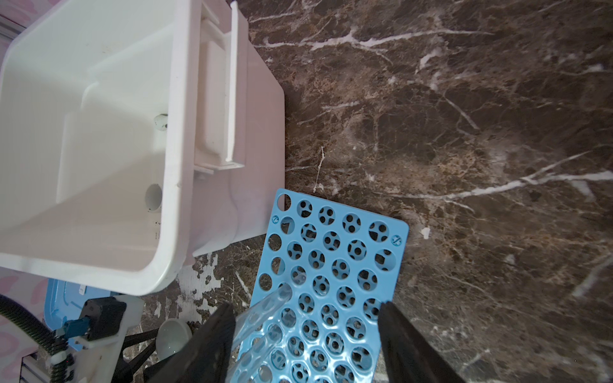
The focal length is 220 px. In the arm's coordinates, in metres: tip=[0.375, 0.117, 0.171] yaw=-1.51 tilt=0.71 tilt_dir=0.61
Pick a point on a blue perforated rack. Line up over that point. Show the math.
Blue perforated rack: at (335, 242)
Spot straight below the gripper: (350, 268)
Offset right in the picture ≈ -0.016 m
Offset up in the picture ≈ 0.019 m
Picture right, in the arm's axes = (cos(yaw), sin(yaw)) = (cos(-1.51), sin(-1.51)) = (0.061, -0.998)
Picture up, in the arm's axes = (-sin(yaw), cos(yaw)) = (0.998, 0.061)
Move = offset right · picture right + offset up · picture up = -0.016 · (0.061, -0.998) + 0.019 · (0.998, 0.061) = (0.018, 0.017) m
Target = tip + move = (0.375, 0.117) + (0.018, 0.017) = (0.393, 0.134) m
Length of the move = √(0.018² + 0.017²) = 0.025 m
Lined up already (within 0.02 m)? 0.025 ≥ 0.02, so no
